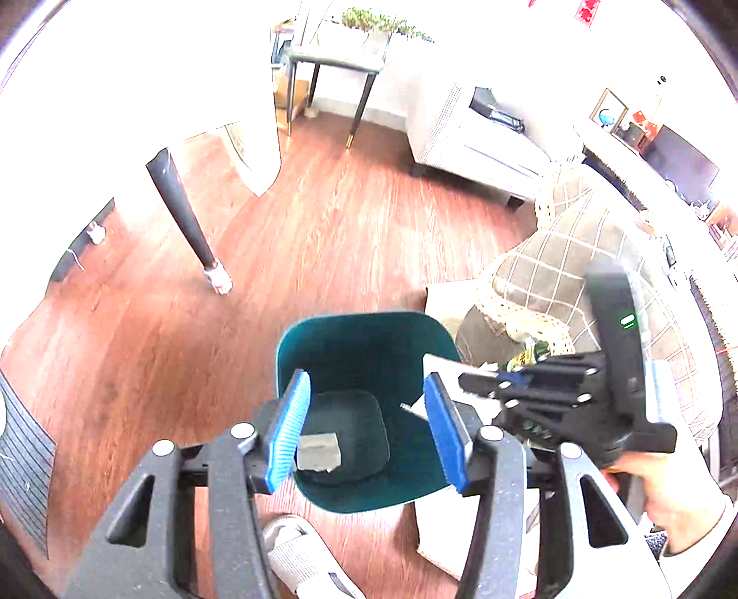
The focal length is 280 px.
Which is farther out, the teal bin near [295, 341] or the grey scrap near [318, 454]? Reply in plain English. The more distant is the grey scrap.
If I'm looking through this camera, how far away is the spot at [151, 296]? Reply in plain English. About 22.0 inches.
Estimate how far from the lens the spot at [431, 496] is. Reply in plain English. 18.4 inches from the camera.
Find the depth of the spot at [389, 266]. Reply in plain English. Approximately 31.6 inches.
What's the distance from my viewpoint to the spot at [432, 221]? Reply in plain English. Around 38.9 inches.
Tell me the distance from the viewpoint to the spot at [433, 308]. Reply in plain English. I'd estimate 27.8 inches.
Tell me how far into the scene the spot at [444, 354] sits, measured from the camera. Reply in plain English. 14.4 inches from the camera.
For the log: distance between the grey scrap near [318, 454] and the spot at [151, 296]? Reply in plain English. ~21.5 inches
